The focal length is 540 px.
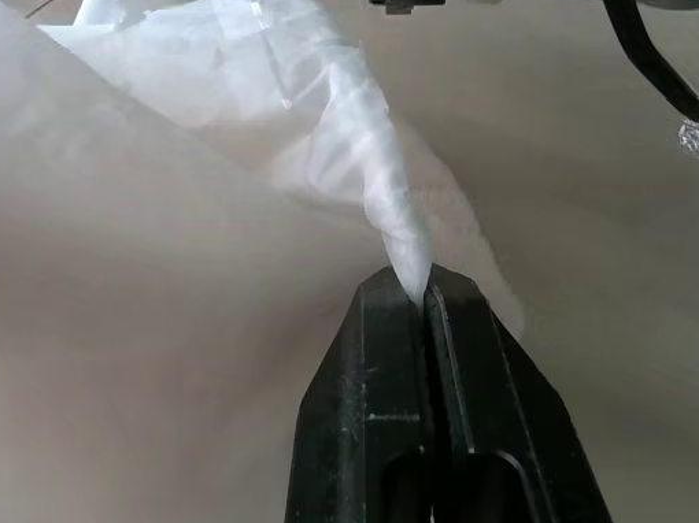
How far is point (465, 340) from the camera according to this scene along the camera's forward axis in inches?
2.66

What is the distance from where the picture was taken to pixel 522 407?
6.1 centimetres

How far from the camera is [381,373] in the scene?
0.062 meters

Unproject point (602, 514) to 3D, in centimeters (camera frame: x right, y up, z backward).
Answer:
(2.5, -2.5, -5.3)

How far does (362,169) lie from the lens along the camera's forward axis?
9.0 centimetres

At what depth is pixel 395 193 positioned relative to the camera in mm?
81

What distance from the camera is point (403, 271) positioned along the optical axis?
3.13 inches

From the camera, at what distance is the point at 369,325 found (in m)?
0.068

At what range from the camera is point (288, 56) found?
0.356 feet

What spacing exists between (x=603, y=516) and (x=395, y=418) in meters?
0.023

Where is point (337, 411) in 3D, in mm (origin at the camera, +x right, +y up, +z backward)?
(-1, -16, -59)

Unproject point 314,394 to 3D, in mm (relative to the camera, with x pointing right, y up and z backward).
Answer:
(-4, -16, -64)

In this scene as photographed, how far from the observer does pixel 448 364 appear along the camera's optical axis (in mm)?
65

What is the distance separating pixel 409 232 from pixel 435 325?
15 mm
